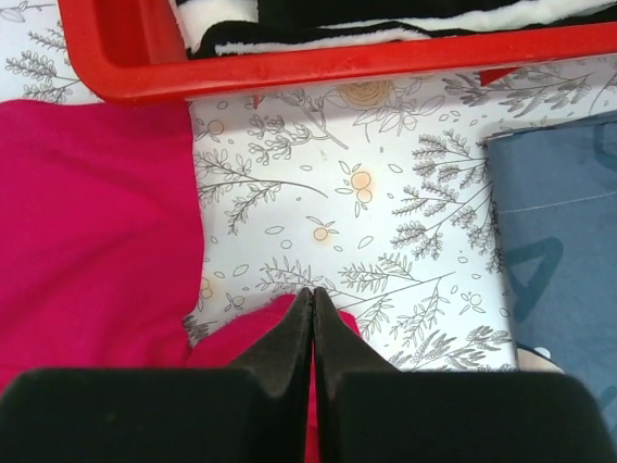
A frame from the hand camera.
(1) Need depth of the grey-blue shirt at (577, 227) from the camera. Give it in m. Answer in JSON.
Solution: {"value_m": 0.262}
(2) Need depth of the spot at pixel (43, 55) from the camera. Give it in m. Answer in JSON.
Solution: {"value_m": 0.240}
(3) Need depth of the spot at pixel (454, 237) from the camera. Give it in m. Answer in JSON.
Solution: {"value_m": 0.281}
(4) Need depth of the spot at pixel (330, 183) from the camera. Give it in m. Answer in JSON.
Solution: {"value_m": 0.267}
